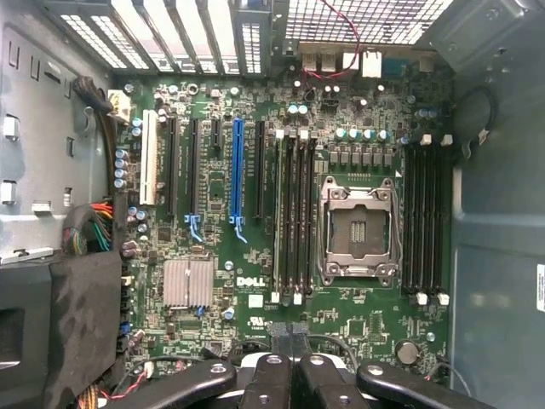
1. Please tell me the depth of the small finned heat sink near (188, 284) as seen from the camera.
0.309 m.
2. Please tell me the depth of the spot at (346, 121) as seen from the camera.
0.323 m.
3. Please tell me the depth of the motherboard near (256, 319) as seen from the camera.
0.318 m.
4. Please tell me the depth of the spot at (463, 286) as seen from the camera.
0.303 m.
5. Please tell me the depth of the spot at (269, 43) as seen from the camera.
0.254 m.
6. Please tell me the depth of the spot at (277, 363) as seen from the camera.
0.095 m.
